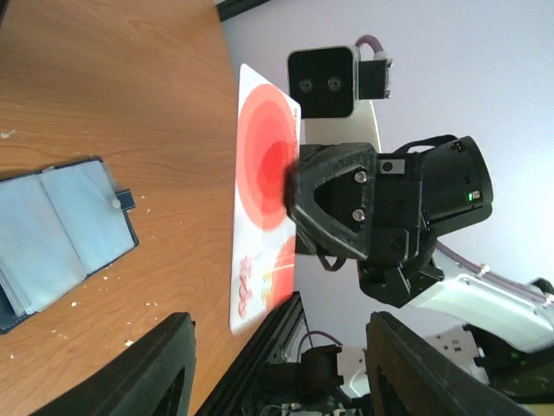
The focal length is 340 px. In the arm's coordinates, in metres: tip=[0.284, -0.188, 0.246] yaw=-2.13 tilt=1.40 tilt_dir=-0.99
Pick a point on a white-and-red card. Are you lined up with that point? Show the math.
White-and-red card: pixel (268, 126)
Where the gripper would land if lowered straight down: left of the picture
Error right in the picture ≈ -0.018 m (measured parallel to the ground, though from here the point appears right of the landing spot)
Error up in the picture ≈ 0.070 m
Picture right, in the arm's axes = (cos(yaw), sin(yaw)) = (cos(-2.13), sin(-2.13)) = (-0.531, -0.848)
Picture up, in the arm's axes = (-sin(yaw), cos(yaw)) = (0.848, -0.531)
Move = error right × picture right + error up × picture up = -0.018 × (-0.531, -0.848) + 0.070 × (0.848, -0.531) = (0.069, -0.022) m
Goal = tip + move = (0.284, -0.188) + (0.069, -0.022) = (0.353, -0.210) m
Length of the move = √(0.069² + (-0.022)²) = 0.072 m
Lined up (within 0.02 m)? 0.072 ≥ 0.02, so no
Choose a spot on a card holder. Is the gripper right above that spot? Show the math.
Card holder: pixel (66, 227)
Where the gripper would land if lowered straight down: left of the picture
Error right in the picture ≈ 0.057 m
Error up in the picture ≈ 0.136 m
Picture right, in the arm's axes = (cos(yaw), sin(yaw)) = (cos(-2.13), sin(-2.13)) = (-0.531, -0.848)
Picture up, in the arm's axes = (-sin(yaw), cos(yaw)) = (0.848, -0.531)
Move = error right × picture right + error up × picture up = 0.057 × (-0.531, -0.848) + 0.136 × (0.848, -0.531) = (0.085, -0.121) m
Goal = tip + move = (0.284, -0.188) + (0.085, -0.121) = (0.369, -0.309) m
Length of the move = √(0.085² + (-0.121)²) = 0.148 m
Lined up (within 0.02 m)? 0.148 ≥ 0.02, so no
